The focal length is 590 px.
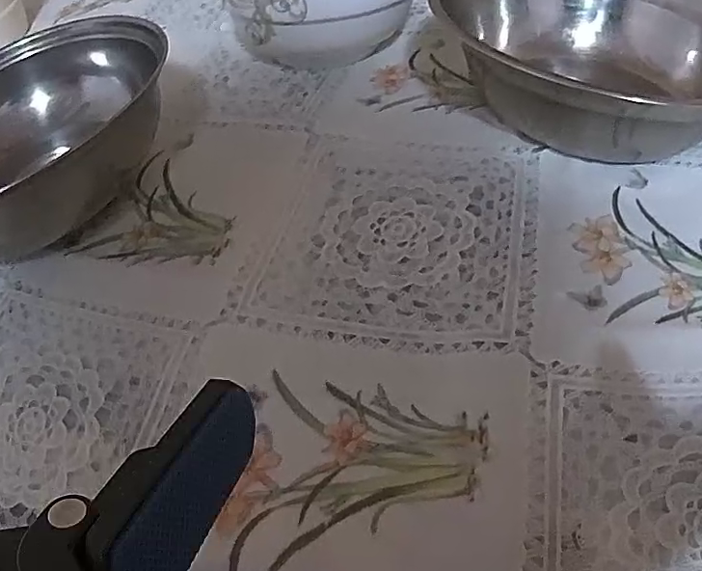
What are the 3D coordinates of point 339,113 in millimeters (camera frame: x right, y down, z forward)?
(-7, -80, 272)

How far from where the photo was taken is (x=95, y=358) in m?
0.189

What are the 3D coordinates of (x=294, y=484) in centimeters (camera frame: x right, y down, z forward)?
(-1.7, 5.4, 15.5)

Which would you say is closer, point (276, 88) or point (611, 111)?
point (611, 111)

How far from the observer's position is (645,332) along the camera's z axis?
172mm

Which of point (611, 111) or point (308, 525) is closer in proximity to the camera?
point (308, 525)

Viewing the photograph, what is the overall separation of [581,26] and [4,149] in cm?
30.1

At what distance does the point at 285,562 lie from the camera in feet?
0.460

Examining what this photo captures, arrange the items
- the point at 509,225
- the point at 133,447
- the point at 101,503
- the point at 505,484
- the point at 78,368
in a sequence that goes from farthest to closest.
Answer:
the point at 509,225 > the point at 78,368 > the point at 133,447 > the point at 505,484 > the point at 101,503

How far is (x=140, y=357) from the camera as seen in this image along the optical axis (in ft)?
0.619

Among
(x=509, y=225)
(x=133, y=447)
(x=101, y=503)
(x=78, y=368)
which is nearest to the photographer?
(x=101, y=503)

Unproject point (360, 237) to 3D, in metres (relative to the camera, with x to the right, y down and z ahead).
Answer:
(0.003, -0.017, 0.215)

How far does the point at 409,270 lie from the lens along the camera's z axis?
201 millimetres

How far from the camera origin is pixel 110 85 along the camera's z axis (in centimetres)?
26.0

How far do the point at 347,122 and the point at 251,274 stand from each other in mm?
97

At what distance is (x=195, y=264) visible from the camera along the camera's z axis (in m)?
0.215

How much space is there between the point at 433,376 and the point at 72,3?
45.8 centimetres

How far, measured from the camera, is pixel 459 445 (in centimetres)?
15.6

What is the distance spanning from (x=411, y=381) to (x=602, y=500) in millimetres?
64

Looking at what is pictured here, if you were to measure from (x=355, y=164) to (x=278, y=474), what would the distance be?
0.135 metres

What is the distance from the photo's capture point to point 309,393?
174 mm

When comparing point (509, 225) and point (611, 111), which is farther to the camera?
point (509, 225)

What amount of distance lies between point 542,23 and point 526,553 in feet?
0.809
